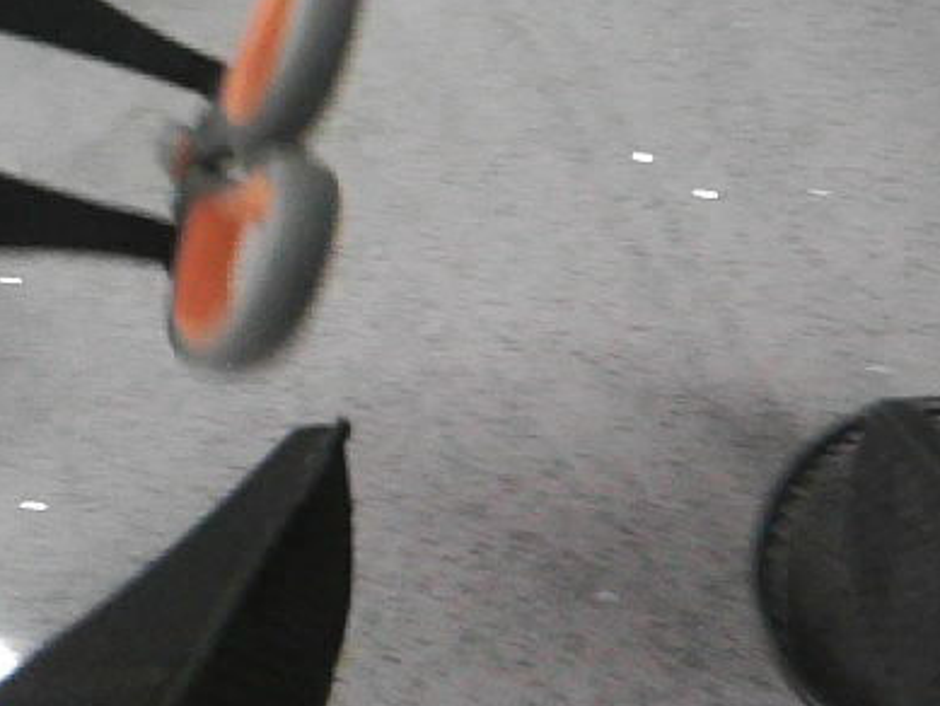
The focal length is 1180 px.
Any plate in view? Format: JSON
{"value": false}

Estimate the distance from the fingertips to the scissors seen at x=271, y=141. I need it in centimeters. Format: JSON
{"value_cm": 12.5}

